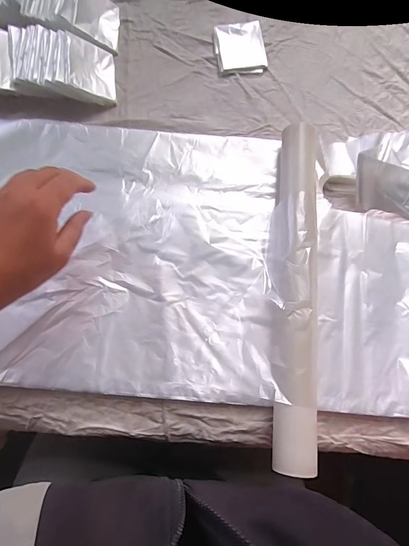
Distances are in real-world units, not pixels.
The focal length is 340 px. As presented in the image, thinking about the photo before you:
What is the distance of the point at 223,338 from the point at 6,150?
346 mm

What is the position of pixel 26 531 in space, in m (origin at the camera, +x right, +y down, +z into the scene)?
(-0.091, 0.133, 0.175)

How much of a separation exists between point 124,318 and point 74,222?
117 millimetres

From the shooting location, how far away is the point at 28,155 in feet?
1.37

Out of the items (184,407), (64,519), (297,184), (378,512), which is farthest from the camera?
(378,512)

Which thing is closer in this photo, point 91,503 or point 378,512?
point 91,503

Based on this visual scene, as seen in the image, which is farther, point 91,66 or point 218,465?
point 91,66

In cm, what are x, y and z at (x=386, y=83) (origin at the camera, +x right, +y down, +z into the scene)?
(25.2, -26.2, 47.1)

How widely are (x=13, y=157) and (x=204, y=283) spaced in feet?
0.92

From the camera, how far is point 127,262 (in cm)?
37.9

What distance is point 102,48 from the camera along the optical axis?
464 mm

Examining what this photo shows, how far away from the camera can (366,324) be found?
1.191ft

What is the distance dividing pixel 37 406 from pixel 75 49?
1.409 feet

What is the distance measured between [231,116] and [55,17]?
0.26m

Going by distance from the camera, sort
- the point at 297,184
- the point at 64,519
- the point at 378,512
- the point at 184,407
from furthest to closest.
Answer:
the point at 378,512, the point at 297,184, the point at 184,407, the point at 64,519

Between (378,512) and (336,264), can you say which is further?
(378,512)

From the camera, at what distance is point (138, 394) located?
335 mm

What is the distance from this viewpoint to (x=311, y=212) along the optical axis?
0.37 meters

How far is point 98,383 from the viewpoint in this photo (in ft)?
1.10

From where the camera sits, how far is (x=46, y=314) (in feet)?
1.18

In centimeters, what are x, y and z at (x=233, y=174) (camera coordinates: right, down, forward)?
(3.5, -12.1, 41.7)

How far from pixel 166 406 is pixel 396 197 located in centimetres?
35.6

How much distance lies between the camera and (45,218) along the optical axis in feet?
0.85
